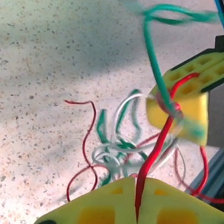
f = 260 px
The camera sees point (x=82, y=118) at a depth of 27 cm.
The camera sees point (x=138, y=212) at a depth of 7 cm.
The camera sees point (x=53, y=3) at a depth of 27 cm.
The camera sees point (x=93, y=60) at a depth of 29 cm.
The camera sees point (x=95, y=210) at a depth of 7 cm.
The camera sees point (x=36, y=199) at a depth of 22 cm.
